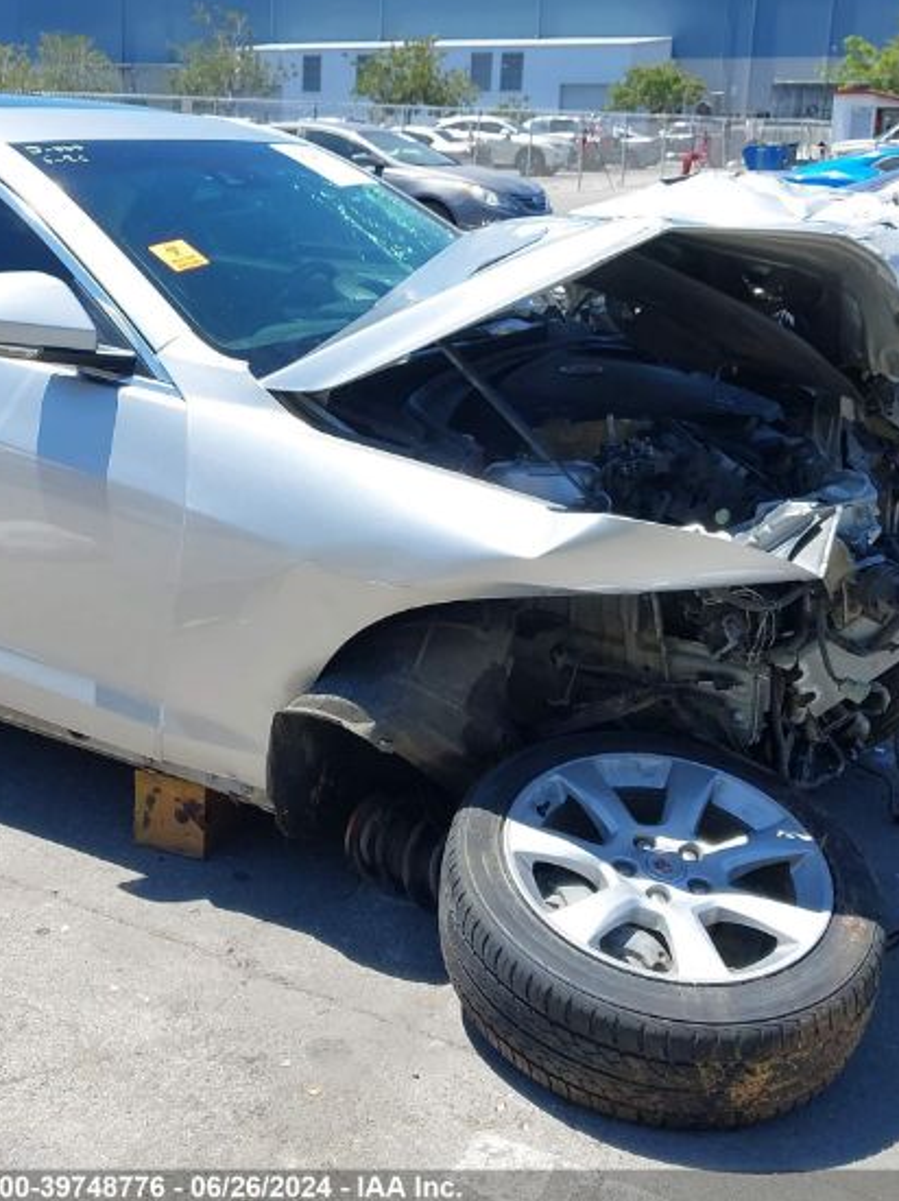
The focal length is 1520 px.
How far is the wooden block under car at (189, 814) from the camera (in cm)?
373.6
